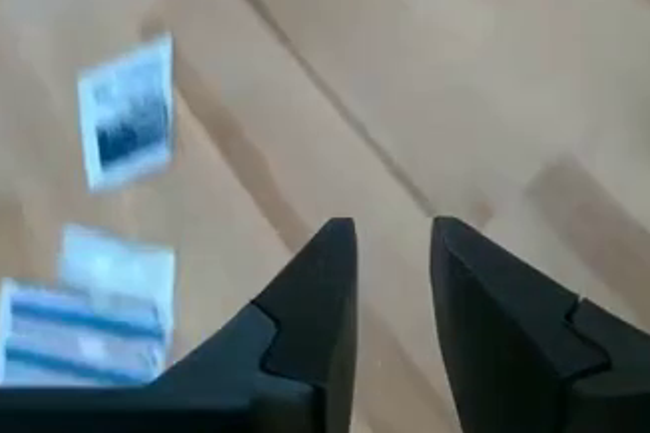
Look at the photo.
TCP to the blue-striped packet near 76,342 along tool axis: 4.4 in.
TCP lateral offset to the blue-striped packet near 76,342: 4.5 in to the left.
